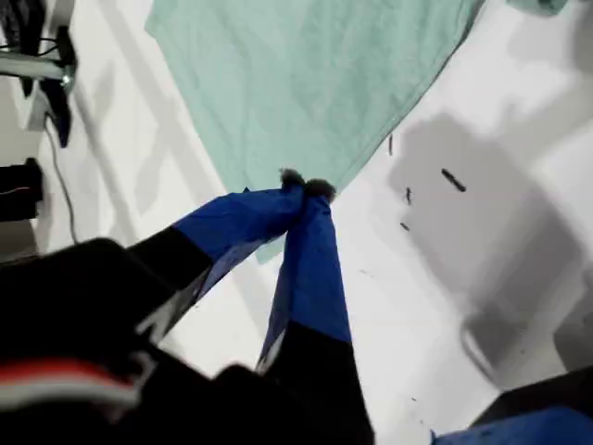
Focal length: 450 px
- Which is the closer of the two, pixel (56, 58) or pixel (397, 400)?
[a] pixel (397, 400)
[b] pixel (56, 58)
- [a]
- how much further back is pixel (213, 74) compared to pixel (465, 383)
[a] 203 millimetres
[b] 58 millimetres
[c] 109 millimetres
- [c]
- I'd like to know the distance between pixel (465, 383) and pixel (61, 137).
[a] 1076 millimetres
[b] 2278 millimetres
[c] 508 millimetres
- [c]
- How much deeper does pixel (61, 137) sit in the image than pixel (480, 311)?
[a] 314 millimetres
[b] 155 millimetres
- [a]
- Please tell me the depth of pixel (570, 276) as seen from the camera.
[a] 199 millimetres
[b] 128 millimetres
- [a]
